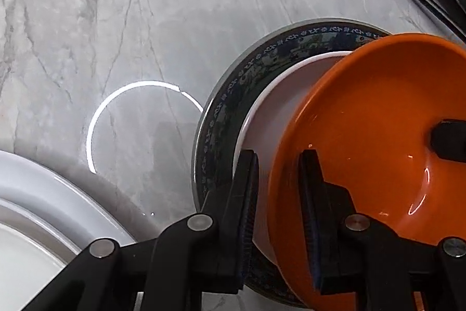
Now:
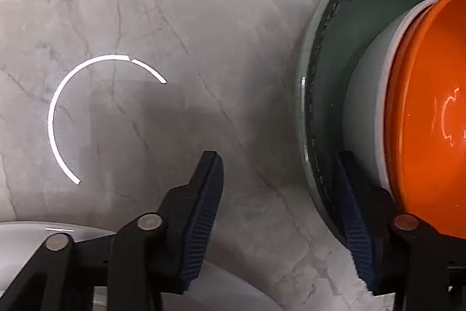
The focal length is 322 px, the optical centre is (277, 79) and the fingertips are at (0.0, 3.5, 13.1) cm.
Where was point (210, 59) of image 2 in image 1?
[177, 85]
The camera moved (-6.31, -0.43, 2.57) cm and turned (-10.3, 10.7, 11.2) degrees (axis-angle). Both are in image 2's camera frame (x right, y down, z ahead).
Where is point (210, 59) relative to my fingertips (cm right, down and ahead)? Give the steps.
Same point in image 1: (177, 85)
Lens distortion: small
Without the rotation = (177, 85) rotated by (10.3, -10.7, -11.2) degrees = (103, 52)
Shift in x = 103 - 210 = -107 px
Pixels from centre = 103 - 277 = -174 px
Depth = (focal length * move right - pixels from centre * move ahead) / shift = (322 * (-6.31) - (-174) * 2.57) / (-107) = (-2031.82 - (-447.18)) / (-107) = -1584.64 / (-107) = 14.8 cm
Right of the camera = (x - centre x) * depth / focal length = (210 - 277) * 14.8 / 322 = -3.1 cm
Down from the camera = (y - centre y) * depth / focal length = (59 - 79) * 14.8 / 322 = -0.9 cm
From the fingertips = (right, down, depth) - fingertips = (-3.1, -0.9, 14.8) - (0.0, 3.5, 13.1) = (-3.1, -4.4, 1.7) cm
Between the fingers? no
